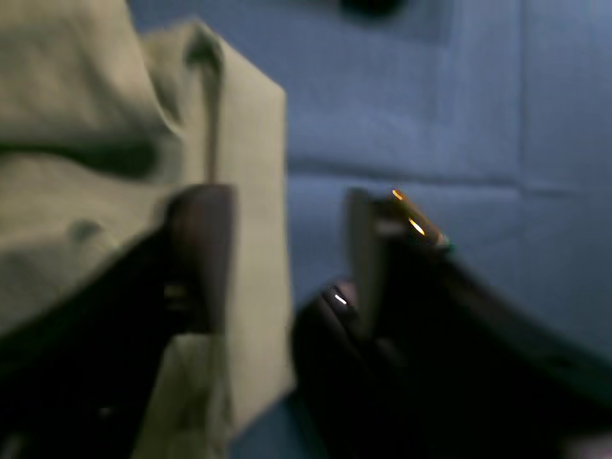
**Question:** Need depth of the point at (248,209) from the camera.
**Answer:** 6.9 inches, roughly.

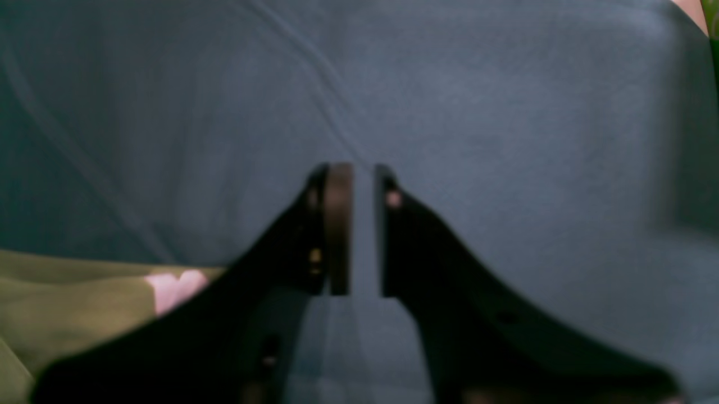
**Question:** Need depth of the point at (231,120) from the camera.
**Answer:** 7.4 inches, roughly.

